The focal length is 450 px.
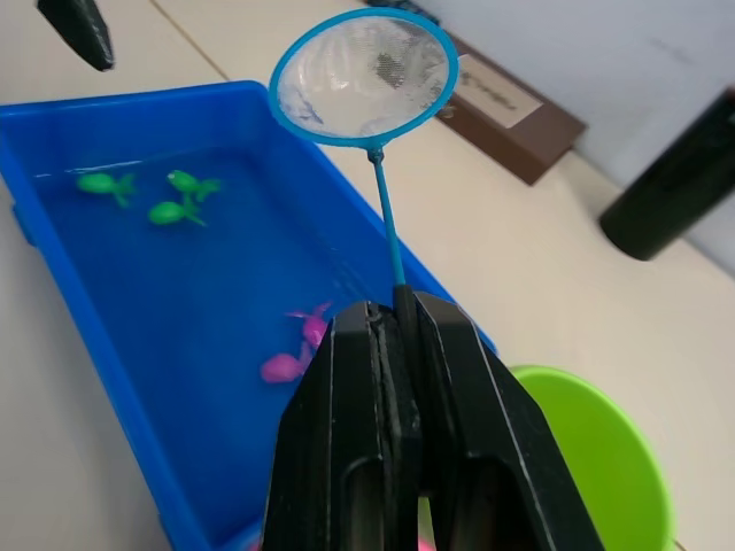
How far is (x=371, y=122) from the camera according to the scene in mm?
172

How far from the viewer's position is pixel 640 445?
9.28 inches

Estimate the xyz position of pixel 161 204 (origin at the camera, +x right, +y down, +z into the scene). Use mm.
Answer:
(-142, -46, 308)

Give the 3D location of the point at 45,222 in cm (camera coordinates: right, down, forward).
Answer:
(-16.5, -2.5, 22.8)

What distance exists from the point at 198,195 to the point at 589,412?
0.30m

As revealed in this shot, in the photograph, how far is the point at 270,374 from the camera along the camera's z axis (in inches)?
10.42

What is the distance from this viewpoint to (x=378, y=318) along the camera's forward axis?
0.08 metres

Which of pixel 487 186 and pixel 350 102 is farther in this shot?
pixel 487 186

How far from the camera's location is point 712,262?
55.2cm

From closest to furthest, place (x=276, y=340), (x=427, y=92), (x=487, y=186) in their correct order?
(x=427, y=92), (x=276, y=340), (x=487, y=186)

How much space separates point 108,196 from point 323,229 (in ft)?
0.50

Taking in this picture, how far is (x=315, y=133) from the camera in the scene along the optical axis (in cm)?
17.3

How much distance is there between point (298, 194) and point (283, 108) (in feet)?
0.57

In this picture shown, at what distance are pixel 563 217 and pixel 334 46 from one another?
41.1 cm

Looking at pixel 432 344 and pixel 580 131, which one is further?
pixel 580 131

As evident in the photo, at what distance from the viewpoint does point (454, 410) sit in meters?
0.06

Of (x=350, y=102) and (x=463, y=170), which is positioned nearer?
(x=350, y=102)

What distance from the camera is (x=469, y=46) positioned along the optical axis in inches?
25.32

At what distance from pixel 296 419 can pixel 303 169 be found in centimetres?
29.3

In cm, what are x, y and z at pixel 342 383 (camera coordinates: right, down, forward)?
(-0.3, 1.6, 6.3)

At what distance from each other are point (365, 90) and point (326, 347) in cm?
13.5

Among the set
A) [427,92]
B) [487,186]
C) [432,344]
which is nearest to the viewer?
[432,344]

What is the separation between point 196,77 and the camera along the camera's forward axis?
1.477 ft
